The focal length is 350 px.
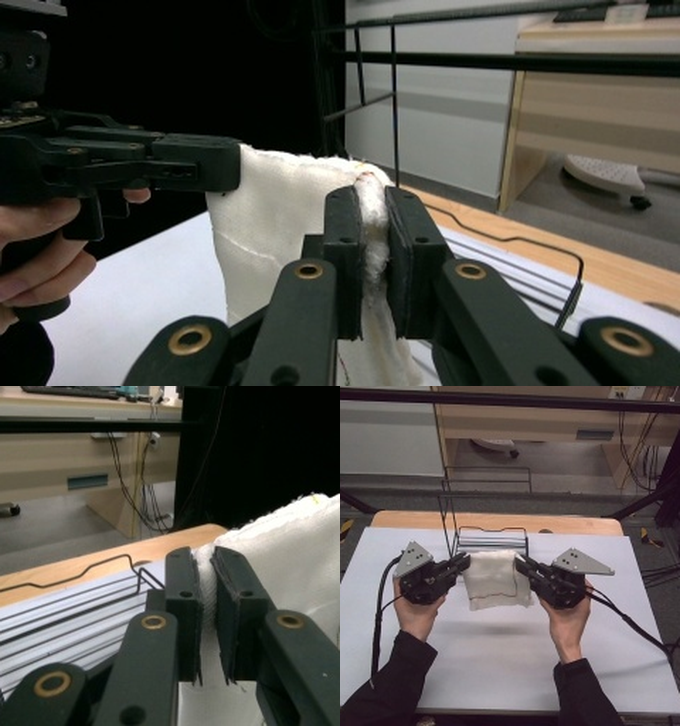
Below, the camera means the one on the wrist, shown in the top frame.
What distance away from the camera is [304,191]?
0.153 metres

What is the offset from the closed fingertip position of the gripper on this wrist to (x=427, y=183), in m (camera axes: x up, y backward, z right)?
(0.057, -1.615, 0.427)

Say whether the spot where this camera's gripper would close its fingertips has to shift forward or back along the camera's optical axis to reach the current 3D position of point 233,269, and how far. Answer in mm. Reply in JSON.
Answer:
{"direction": "forward", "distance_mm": 69}

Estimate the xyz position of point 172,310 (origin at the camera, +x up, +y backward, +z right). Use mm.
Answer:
(-129, -382, -184)

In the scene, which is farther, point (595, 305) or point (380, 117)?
point (380, 117)

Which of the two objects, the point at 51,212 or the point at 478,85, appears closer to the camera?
the point at 51,212

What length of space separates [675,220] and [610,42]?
83.3 centimetres

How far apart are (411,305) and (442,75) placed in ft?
5.039

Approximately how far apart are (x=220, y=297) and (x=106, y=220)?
4.225 ft

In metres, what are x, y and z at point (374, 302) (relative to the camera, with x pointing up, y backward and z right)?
(-0.028, -0.089, 0.009)

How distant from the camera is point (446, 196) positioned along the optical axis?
1.674 meters

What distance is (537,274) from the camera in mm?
375

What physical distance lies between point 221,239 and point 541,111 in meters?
1.411

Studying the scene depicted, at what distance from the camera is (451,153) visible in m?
1.583

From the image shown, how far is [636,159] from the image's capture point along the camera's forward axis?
44.98 inches

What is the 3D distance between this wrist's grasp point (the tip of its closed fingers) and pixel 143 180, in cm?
11.2

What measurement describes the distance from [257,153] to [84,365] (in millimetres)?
316

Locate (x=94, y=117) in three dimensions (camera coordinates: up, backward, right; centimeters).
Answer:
(4.1, -19.0, -13.5)

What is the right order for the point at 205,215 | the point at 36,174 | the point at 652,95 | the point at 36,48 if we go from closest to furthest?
the point at 36,174 → the point at 36,48 → the point at 205,215 → the point at 652,95

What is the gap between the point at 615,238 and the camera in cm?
131.5

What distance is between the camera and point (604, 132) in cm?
117.6

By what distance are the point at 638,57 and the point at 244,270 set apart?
100.7 centimetres

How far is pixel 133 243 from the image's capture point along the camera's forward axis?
1.515m

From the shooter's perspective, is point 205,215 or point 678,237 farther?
point 678,237

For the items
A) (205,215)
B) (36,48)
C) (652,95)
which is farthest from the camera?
(652,95)

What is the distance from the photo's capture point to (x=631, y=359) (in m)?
0.044

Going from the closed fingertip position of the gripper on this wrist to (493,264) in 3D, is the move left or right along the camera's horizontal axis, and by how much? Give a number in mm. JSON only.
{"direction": "right", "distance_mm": 167}
